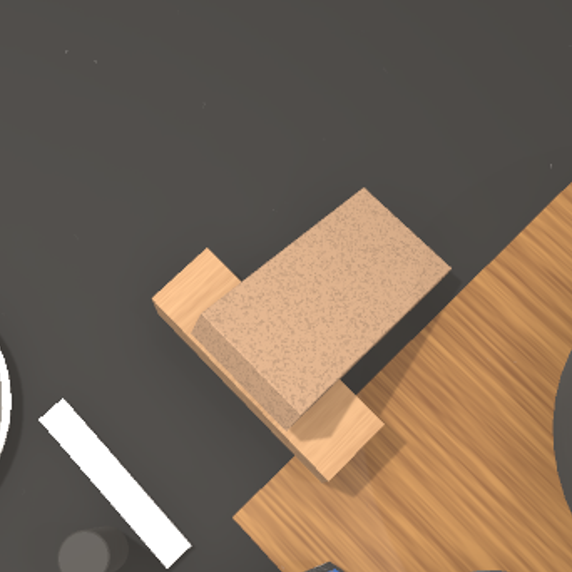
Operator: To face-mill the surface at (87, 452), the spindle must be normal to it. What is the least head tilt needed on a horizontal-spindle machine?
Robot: approx. 90 deg
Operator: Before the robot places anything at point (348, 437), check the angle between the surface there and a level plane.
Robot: approx. 0 deg
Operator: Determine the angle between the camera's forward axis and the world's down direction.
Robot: approx. 15 deg
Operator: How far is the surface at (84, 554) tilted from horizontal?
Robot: approx. 0 deg
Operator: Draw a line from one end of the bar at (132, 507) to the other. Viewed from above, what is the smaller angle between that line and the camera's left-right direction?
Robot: approx. 46 deg
